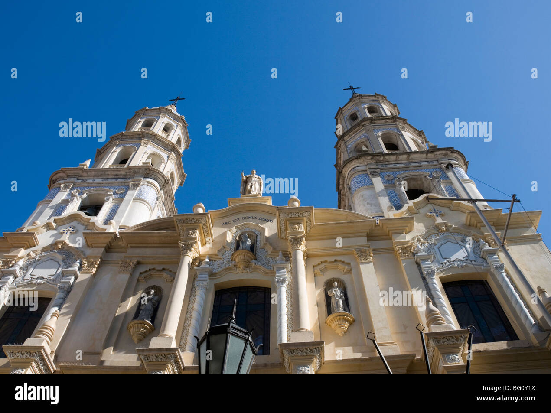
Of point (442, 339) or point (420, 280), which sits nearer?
point (442, 339)

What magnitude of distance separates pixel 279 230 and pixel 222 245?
7.50ft

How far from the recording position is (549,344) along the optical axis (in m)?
12.8

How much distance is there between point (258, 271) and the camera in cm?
1698

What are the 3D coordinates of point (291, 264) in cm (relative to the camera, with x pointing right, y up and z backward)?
(58, -203, -1653)

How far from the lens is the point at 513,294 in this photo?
15018 mm

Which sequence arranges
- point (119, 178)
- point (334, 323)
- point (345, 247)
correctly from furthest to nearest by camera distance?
point (119, 178) → point (345, 247) → point (334, 323)

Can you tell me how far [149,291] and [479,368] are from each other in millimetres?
10785

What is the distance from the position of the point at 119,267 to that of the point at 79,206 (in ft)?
25.2

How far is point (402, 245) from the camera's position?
17.6m

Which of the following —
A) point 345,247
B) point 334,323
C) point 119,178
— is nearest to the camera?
point 334,323

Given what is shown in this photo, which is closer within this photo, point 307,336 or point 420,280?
point 307,336

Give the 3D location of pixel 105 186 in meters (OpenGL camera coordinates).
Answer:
(-9.22, 1.06, -25.64)

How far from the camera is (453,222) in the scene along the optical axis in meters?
19.1

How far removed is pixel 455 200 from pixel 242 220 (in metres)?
8.57

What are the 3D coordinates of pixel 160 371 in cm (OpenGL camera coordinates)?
(-299, -429, -1230)

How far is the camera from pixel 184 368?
13.0 metres

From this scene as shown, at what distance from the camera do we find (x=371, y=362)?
12871 mm

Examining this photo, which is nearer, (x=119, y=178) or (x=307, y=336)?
(x=307, y=336)

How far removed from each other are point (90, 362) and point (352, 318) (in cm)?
804

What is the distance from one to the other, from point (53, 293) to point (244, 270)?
23.0ft

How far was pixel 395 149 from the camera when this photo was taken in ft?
99.6

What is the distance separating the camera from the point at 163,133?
111ft
